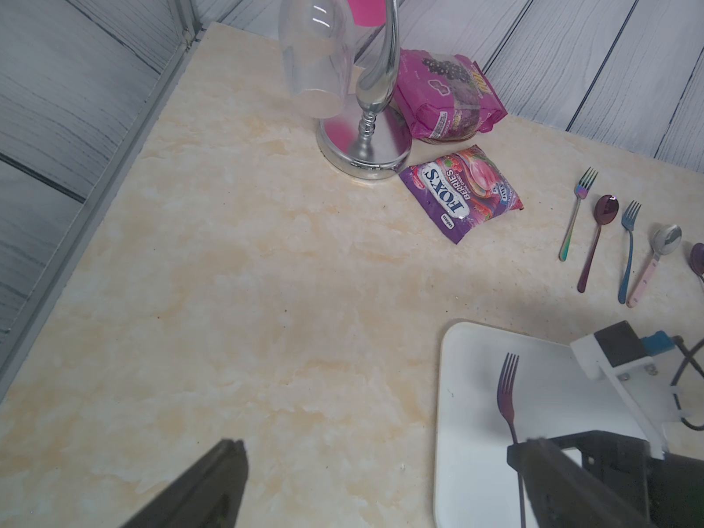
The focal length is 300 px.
What's the camera depth reading for pixel [447, 285], in cm?
It's roughly 37.8 cm from the lens.
Say the depth of pixel [183, 92]. Answer in cm.
I'd estimate 43.5 cm.
does pixel [593, 147] sit closer to the lens than pixel [537, 236] does
no
Could you estimate how far pixel [687, 319] is from the camera, in cm?
42.8 cm, roughly.
For pixel [208, 23] and pixel [650, 385], whose distance to the camera is larger?
That would be pixel [208, 23].
